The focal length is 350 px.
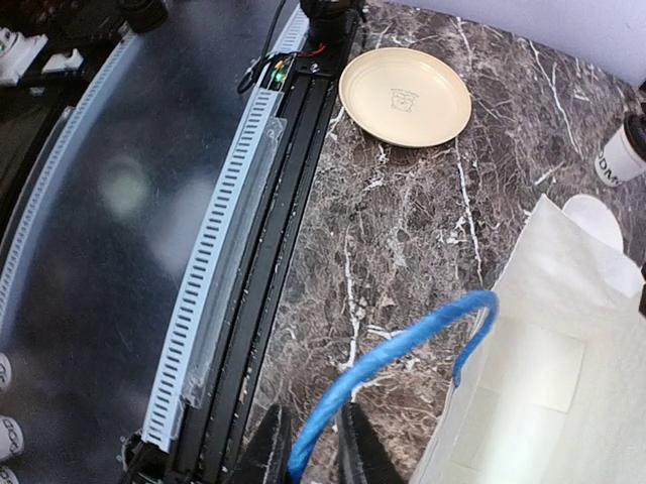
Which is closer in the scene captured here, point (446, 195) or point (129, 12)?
point (446, 195)

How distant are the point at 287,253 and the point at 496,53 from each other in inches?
20.90

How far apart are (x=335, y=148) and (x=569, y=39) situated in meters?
0.620

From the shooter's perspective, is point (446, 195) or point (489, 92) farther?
point (489, 92)

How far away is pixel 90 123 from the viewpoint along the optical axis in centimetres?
51.3

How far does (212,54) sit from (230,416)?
57.5cm

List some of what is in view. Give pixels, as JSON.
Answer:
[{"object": "lidded cup", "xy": [621, 151]}]

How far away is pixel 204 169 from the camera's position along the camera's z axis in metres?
0.464

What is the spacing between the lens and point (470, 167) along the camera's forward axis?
44.7 cm

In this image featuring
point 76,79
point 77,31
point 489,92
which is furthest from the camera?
point 77,31

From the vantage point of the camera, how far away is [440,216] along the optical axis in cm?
42.8

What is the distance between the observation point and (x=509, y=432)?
331 mm

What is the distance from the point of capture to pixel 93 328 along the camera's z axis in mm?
403

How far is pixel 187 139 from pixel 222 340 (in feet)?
0.976

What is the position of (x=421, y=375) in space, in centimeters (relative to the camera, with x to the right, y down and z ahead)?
(12.6, 15.5, 37.1)

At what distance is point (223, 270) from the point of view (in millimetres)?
419

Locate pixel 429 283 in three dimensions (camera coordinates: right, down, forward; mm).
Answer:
(141, 50, 402)

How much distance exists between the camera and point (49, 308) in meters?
0.414
